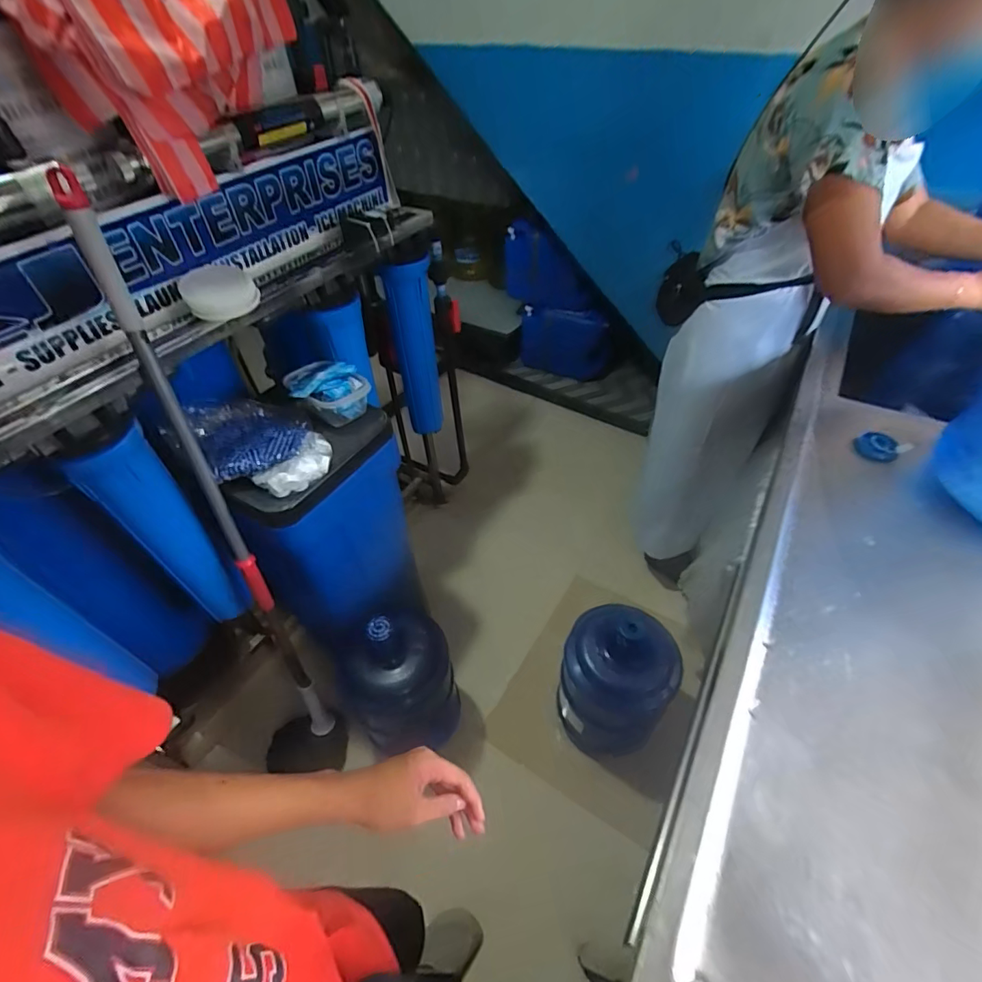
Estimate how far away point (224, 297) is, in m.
0.83
